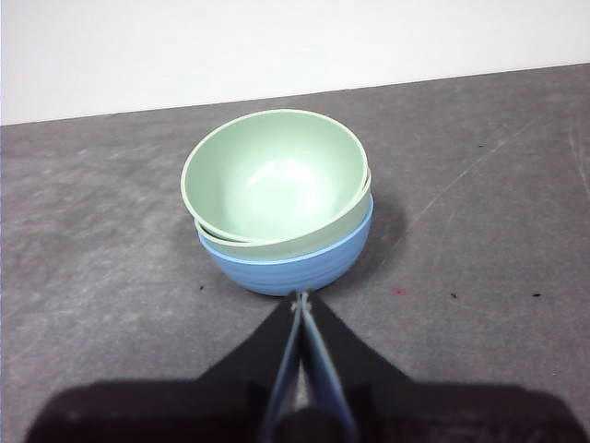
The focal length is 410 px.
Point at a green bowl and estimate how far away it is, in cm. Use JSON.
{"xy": [277, 174], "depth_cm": 35.9}
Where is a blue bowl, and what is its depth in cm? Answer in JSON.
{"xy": [310, 271], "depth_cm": 27.7}
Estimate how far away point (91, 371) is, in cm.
28.7
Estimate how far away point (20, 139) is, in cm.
79.8
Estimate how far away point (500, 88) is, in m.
0.622
